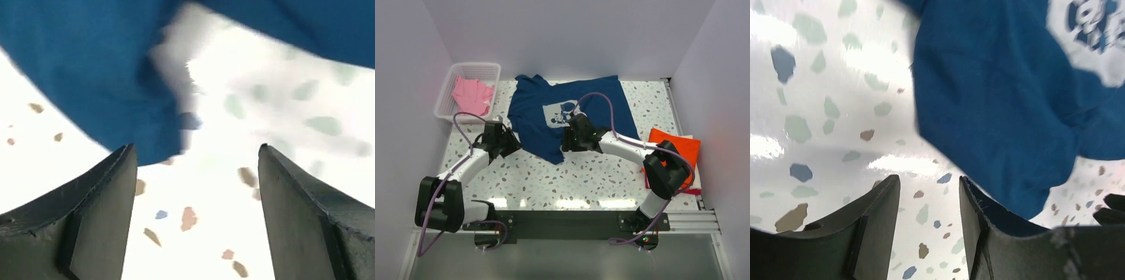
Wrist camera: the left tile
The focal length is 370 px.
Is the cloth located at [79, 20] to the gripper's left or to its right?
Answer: left
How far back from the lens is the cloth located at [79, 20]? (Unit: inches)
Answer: 7.7 inches
